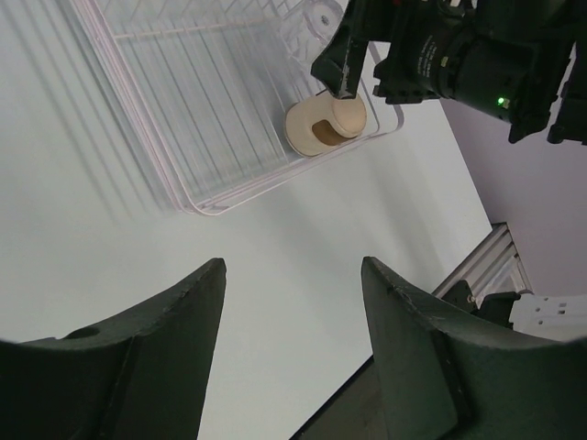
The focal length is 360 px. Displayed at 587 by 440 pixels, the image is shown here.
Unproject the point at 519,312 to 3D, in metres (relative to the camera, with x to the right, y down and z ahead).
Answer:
(0.295, 0.118, 0.469)

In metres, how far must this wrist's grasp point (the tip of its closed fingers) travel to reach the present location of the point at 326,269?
0.356

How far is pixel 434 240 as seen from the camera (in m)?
0.638

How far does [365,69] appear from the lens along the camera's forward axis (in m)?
0.597

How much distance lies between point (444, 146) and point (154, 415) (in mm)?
721

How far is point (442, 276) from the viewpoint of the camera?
636mm

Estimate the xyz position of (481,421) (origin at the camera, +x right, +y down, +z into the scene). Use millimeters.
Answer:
(31, 34, 60)

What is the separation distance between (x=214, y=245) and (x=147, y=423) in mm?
346

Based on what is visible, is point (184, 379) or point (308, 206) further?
point (308, 206)

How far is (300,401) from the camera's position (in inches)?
17.67

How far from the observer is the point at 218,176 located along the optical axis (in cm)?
43.1

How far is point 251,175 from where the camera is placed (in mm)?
456

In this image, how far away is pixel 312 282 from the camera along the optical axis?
1.584 ft

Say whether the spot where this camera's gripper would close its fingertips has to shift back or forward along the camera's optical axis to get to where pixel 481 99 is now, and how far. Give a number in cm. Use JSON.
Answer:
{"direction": "forward", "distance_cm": 11.2}

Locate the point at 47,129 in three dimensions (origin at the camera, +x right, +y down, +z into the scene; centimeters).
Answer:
(-23.9, -8.9, 34.0)

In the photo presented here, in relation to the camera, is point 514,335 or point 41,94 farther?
point 41,94

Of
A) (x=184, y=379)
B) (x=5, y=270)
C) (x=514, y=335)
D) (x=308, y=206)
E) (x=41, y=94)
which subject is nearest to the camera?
(x=514, y=335)

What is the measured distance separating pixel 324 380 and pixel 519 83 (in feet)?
1.307

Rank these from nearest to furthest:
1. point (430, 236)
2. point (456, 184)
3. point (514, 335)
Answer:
point (514, 335) → point (430, 236) → point (456, 184)

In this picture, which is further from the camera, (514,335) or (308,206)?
(308,206)

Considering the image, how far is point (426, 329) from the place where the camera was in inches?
3.06

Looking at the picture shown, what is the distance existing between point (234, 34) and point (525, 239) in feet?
2.310

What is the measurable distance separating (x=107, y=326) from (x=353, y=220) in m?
0.478

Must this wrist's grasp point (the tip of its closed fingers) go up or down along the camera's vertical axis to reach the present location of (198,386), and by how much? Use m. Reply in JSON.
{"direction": "down", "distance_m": 0.033}

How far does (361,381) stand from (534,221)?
0.515 meters

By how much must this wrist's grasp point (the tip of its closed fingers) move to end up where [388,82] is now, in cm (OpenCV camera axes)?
(8.3, -14.2, 16.6)

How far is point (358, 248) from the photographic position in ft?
1.759
